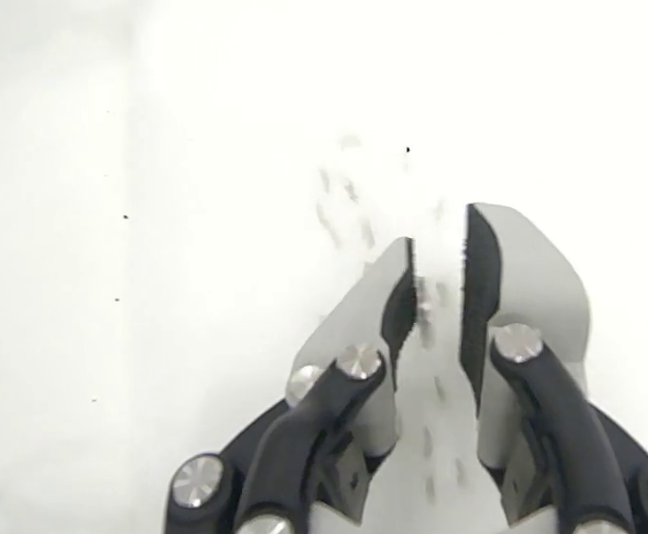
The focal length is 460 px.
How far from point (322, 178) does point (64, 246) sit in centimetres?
9.1

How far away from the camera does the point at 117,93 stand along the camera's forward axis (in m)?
0.187

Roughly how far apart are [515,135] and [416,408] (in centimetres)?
10.0

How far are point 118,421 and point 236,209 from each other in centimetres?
7.4

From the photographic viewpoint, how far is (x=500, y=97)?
0.531ft

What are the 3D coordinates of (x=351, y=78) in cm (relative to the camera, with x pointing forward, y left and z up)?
(17.3, -1.1, 7.2)

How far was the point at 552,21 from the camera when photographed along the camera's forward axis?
0.552ft

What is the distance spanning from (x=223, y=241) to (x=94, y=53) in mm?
100

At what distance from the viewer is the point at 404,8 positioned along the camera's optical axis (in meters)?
0.179

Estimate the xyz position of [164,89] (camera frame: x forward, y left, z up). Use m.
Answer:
(0.184, 0.059, 0.068)

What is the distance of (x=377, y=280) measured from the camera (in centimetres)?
10.9

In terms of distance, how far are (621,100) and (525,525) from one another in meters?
0.161

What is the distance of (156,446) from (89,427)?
2.2cm

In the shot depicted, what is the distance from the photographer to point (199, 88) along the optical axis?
0.182m

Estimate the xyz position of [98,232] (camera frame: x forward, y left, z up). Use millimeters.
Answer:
(172, 75, 13)

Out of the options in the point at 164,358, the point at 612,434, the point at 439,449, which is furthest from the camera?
the point at 164,358

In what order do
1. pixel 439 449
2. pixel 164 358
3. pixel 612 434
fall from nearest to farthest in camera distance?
pixel 612 434 < pixel 439 449 < pixel 164 358

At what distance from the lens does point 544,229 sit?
14.6cm

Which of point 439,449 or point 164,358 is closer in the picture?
point 439,449

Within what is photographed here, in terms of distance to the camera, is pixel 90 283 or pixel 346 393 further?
pixel 90 283

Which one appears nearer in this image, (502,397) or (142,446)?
(502,397)

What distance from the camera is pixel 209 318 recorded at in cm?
15.7

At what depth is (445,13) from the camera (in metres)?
0.175
